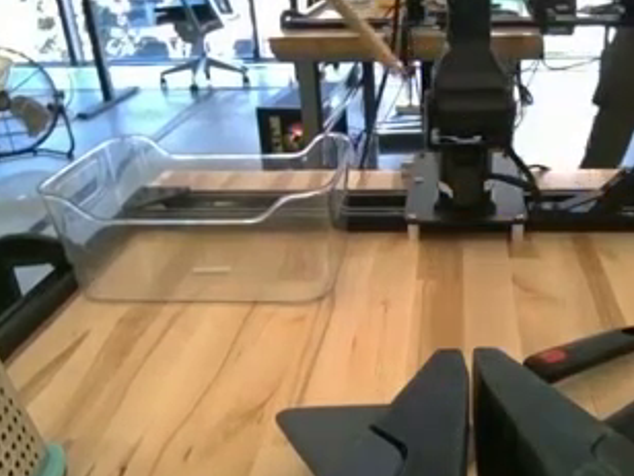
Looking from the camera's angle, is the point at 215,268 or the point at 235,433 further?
the point at 215,268

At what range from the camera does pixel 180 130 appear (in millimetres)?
3788

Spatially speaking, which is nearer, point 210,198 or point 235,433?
point 235,433

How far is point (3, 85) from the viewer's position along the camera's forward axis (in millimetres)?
3769

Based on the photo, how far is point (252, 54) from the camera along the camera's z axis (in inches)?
168.72

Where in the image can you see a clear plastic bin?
(192, 215)

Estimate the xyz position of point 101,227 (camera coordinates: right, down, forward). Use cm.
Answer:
(-17.9, -0.8, 59.4)

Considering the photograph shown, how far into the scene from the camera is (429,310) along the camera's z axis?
1.828 ft

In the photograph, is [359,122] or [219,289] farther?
[359,122]

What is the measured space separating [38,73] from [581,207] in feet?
12.225

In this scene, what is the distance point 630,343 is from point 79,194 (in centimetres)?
49.1

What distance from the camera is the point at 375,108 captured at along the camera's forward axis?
281.7 cm

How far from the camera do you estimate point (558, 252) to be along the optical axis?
0.626m

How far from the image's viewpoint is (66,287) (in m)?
0.638

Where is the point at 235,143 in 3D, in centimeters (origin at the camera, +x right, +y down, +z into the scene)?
(-40.5, -48.4, 355.2)

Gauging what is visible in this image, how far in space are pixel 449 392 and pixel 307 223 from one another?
0.493 m

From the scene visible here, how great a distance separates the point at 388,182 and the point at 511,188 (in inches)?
6.27

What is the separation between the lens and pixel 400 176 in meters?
0.815
